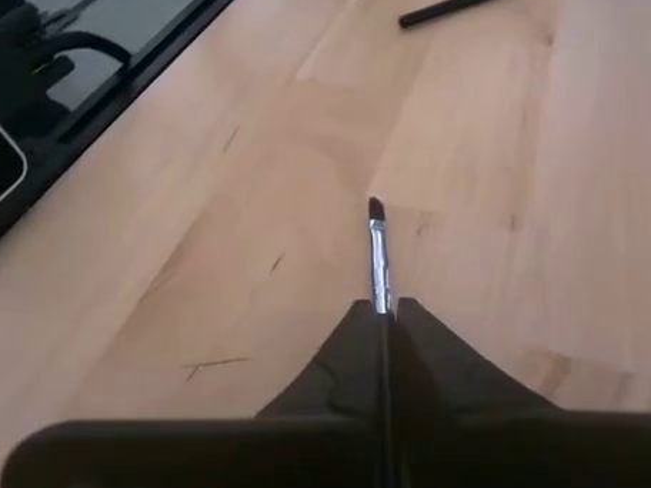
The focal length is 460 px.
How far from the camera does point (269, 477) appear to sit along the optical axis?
0.04 metres

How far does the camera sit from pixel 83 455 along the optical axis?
0.04 metres

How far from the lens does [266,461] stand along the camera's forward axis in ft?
0.12

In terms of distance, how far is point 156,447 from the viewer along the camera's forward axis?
0.04 metres

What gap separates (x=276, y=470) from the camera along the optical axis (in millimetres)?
35

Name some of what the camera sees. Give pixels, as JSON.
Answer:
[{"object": "brush", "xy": [380, 256]}]

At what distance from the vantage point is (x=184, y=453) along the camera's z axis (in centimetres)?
3.5

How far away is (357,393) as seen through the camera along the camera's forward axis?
0.06 meters
